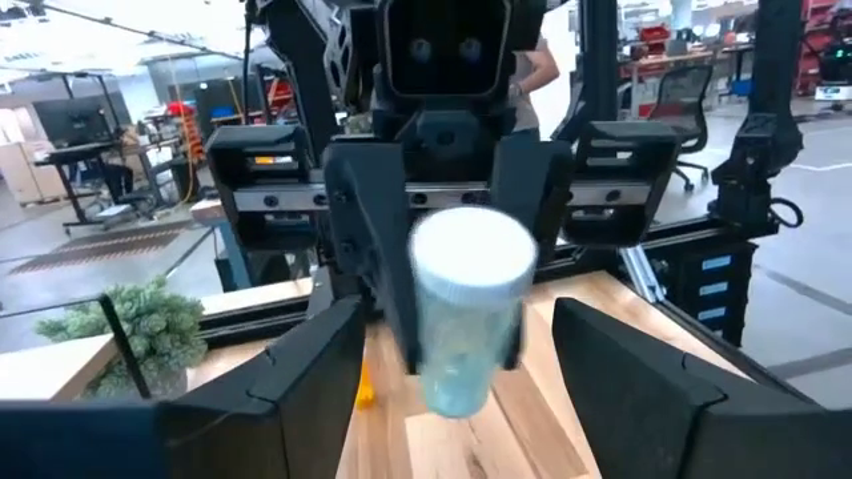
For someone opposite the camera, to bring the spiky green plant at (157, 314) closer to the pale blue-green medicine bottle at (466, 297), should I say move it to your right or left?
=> left
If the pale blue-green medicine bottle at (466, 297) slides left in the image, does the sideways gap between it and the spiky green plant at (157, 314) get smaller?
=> yes
